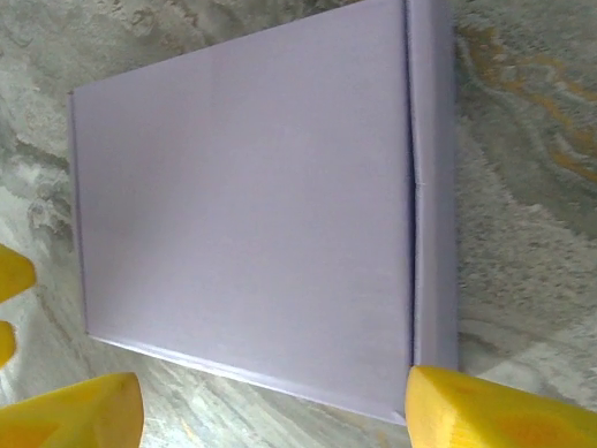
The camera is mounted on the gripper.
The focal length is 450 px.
gripper line to the box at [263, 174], vertical (wrist cam) (mm): up: 13
the box horizontal offset from tool tip (mm): left: 3
remaining stroke from fingertips to the box (mm): 96
